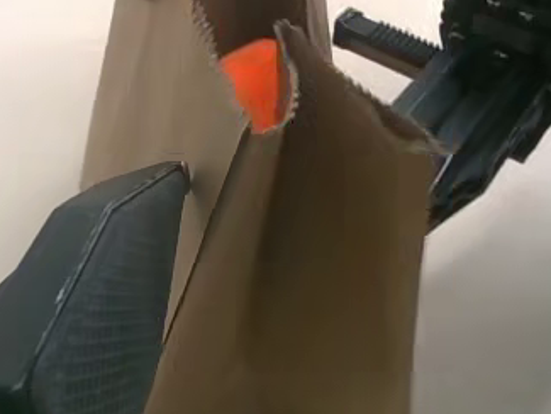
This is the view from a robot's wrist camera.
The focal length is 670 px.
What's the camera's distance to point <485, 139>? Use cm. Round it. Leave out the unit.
19
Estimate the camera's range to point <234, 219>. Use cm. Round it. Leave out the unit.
10
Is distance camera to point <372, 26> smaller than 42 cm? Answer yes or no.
Yes
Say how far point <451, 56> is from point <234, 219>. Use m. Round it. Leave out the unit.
0.13
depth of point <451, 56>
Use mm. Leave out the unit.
203
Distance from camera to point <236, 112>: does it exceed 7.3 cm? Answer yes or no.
Yes
